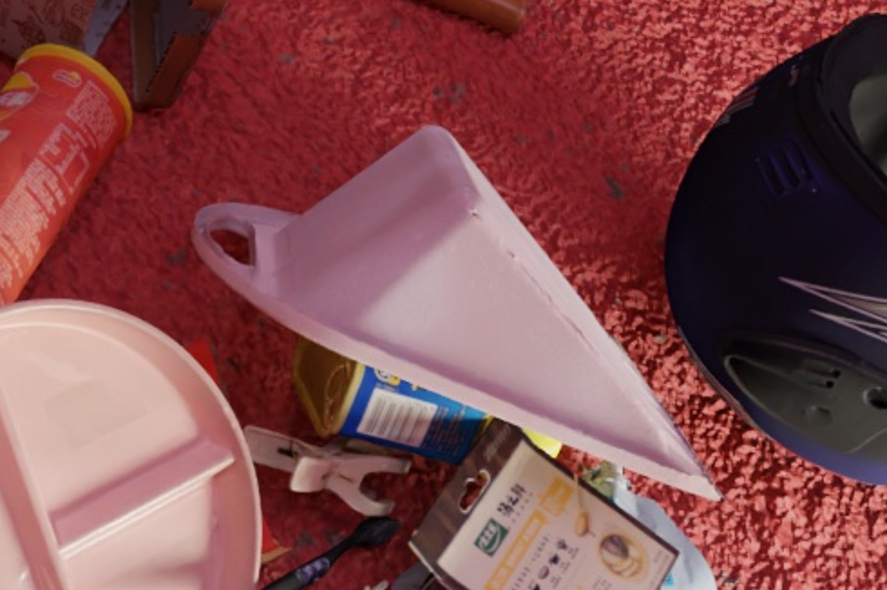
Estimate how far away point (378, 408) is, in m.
0.88
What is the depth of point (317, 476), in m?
0.86
